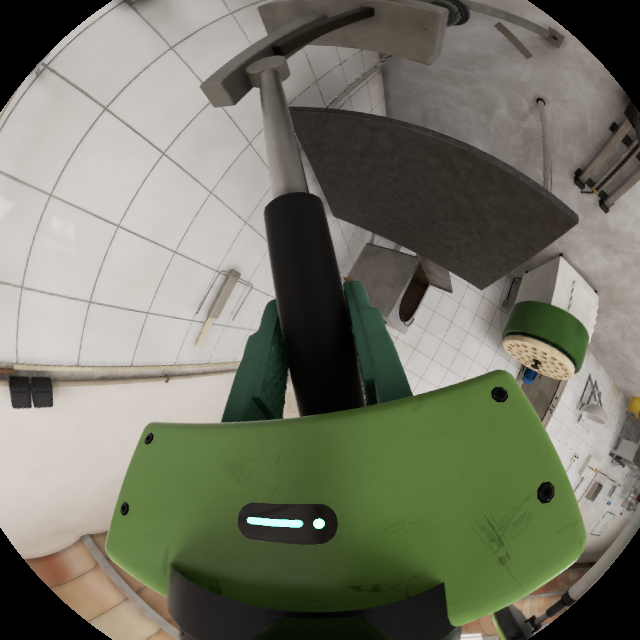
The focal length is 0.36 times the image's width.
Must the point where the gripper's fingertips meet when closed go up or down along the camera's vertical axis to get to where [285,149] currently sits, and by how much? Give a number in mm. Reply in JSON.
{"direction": "up", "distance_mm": 88}

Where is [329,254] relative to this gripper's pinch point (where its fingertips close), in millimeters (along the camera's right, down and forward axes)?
(6, -16, -40)

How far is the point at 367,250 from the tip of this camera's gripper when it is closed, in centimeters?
155.7

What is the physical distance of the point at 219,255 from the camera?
29.03 inches

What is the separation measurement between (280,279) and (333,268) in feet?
0.083

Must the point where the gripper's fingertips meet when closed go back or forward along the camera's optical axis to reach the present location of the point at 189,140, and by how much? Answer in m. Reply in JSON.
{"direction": "forward", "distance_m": 0.249}

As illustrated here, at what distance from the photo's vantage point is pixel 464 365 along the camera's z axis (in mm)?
1934

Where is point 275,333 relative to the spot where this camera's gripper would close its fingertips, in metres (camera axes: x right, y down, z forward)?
(-0.019, 0.022, -0.040)

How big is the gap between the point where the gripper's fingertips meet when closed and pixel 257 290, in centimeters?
96.6

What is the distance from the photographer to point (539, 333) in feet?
3.547

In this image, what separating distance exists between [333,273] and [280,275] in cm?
2.4

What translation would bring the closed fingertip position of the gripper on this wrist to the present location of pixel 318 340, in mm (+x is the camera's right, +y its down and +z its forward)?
(1, 24, -49)

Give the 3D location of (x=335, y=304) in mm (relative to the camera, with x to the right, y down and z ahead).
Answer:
(7, -7, 101)

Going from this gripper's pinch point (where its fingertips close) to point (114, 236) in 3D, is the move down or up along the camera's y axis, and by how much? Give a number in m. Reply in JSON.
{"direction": "up", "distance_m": 0.187}

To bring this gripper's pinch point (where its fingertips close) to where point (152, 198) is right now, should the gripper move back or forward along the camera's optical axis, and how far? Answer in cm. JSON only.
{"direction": "forward", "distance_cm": 26.8}

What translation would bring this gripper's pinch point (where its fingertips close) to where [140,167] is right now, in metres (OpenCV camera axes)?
(-0.418, -0.341, 0.189)

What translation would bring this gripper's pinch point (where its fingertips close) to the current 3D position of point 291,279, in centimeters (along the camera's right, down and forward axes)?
(-1.1, -0.2, -4.6)

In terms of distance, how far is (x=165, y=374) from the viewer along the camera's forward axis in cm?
74.6

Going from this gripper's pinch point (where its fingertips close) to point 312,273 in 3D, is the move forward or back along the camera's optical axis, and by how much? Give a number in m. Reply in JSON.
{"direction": "back", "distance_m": 0.046}

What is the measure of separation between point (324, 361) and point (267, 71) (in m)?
0.261
